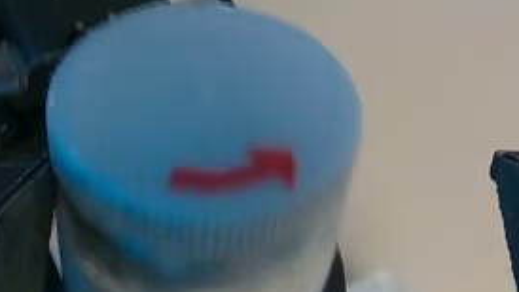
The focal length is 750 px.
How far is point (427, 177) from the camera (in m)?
0.318
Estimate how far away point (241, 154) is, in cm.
11.6
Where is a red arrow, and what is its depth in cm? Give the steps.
Pixel: (266, 164)
Edges: (170, 173), (295, 167)
Size in pixels = √((295 − 170)² + (173 − 167)²) = 125 px
Physical size ≈ 1.9 cm
Distance = focal length × physical size ÷ size in pixels = 750 × 1.9 ÷ 125 = 11.4 cm
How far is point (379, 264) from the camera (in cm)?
28.8
